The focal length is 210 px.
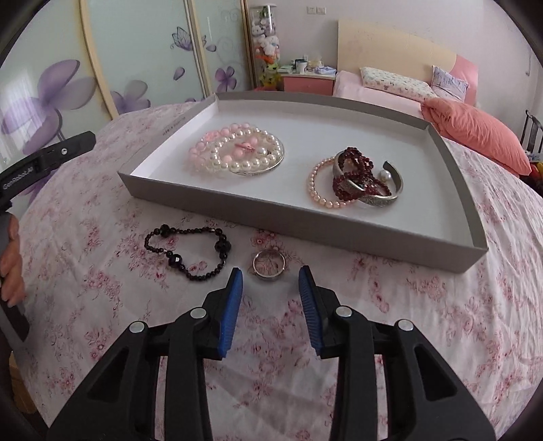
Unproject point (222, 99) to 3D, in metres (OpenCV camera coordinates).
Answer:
(-0.076, -0.189, 0.284)

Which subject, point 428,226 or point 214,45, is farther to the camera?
point 214,45

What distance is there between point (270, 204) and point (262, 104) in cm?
21.9

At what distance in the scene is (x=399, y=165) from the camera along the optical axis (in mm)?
188

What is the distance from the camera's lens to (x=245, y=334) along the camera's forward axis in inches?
4.21

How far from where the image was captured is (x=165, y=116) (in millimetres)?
335

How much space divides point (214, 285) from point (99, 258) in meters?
0.124

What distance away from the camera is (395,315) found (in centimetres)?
10.3

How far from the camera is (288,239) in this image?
0.474ft

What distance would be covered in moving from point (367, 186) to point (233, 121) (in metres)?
0.202

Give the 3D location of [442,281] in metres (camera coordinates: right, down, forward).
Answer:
(0.125, 0.044, 0.110)

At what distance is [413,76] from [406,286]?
6.997ft

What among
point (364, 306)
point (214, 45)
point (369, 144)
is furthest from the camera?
point (214, 45)

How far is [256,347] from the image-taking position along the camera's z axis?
4.02 inches

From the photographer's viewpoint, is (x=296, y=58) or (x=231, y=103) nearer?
(x=231, y=103)

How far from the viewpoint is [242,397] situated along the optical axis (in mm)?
83

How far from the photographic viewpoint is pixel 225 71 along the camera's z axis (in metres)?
1.398

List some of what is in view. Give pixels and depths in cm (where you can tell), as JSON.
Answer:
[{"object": "peach pearl bracelet", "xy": [315, 195]}, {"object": "silver ring", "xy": [269, 266]}, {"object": "shallow grey tray", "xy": [272, 217], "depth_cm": 13.2}, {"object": "black bead bracelet", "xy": [190, 251]}]
